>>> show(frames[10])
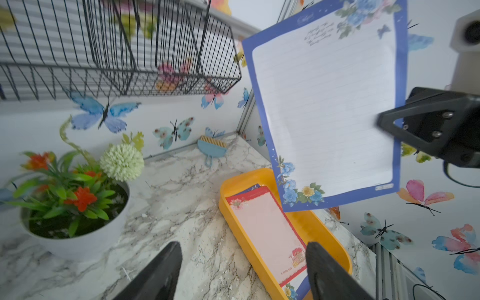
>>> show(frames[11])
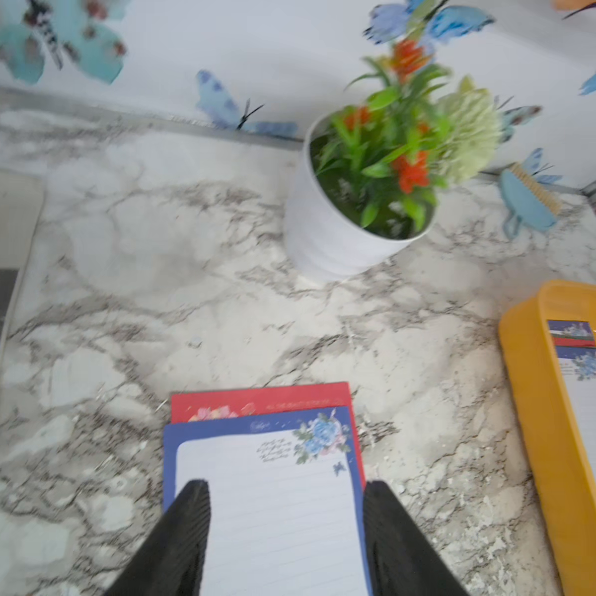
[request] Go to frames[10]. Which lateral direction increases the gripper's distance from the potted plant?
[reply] Right
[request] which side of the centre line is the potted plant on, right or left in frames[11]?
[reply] Right
